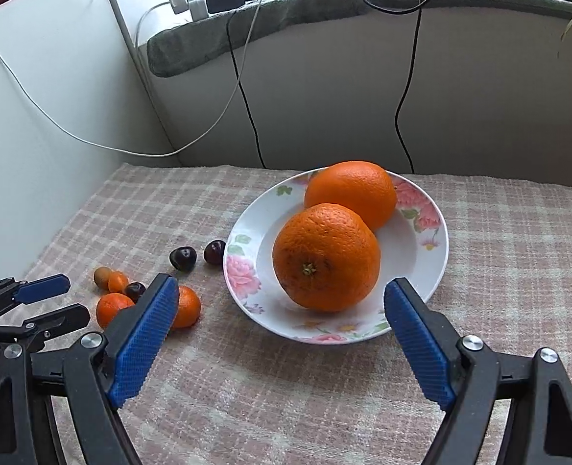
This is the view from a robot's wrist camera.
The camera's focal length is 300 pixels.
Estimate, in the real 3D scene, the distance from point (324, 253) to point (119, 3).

60.5cm.

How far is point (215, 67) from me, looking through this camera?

42.9cm.

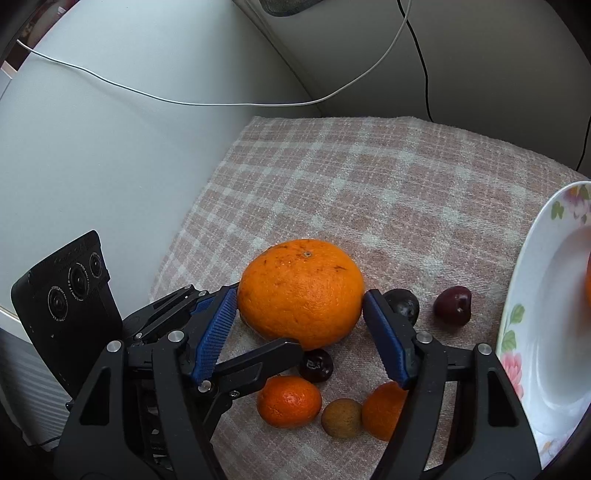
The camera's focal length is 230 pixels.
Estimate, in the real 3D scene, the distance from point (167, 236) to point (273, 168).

19.6cm.

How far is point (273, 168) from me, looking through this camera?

24.6cm.

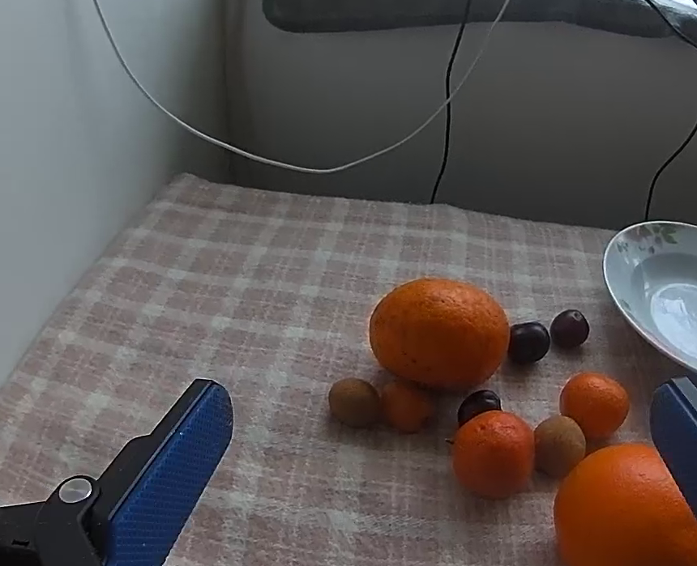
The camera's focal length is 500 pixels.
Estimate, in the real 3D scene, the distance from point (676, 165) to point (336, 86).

38.9cm.

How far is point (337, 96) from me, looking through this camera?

50.2cm.

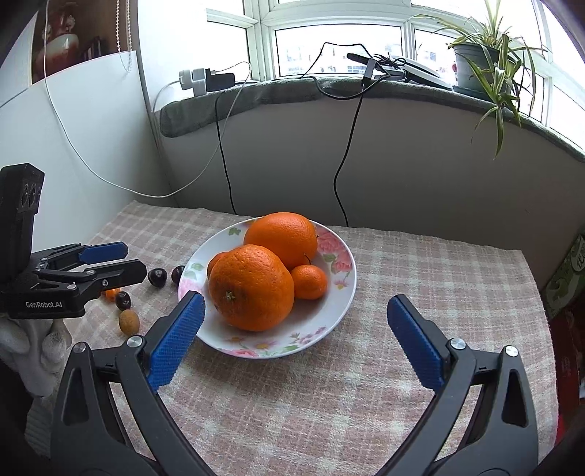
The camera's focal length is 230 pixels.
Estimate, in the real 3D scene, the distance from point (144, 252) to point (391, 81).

47.6cm.

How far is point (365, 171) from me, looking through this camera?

37.0cm.

